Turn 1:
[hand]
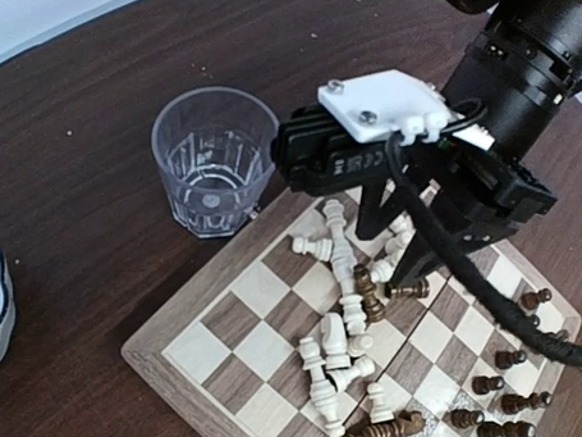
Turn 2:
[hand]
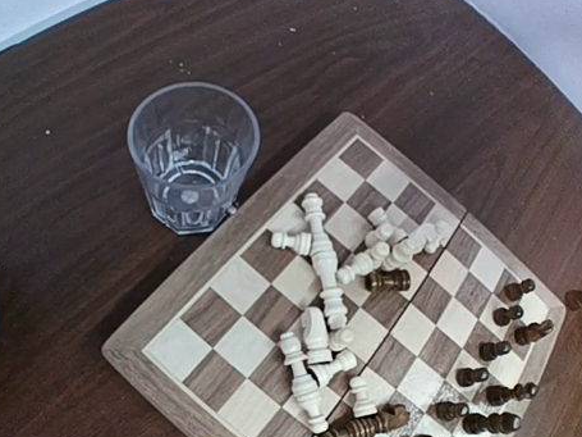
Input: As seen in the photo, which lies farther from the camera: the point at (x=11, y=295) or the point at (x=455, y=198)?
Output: The point at (x=455, y=198).
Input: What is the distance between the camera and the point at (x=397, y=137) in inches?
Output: Approx. 16.5 inches.
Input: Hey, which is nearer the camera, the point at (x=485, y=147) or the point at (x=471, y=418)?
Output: The point at (x=471, y=418).
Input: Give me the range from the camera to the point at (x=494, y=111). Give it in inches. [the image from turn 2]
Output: Approx. 19.0 inches.
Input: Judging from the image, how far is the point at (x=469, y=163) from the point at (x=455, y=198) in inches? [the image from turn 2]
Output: Approx. 2.1 inches.
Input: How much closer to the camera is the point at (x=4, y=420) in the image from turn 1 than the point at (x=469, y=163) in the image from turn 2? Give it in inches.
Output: 7.5 inches.
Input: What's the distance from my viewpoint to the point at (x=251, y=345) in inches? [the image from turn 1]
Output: Approx. 10.9 inches.
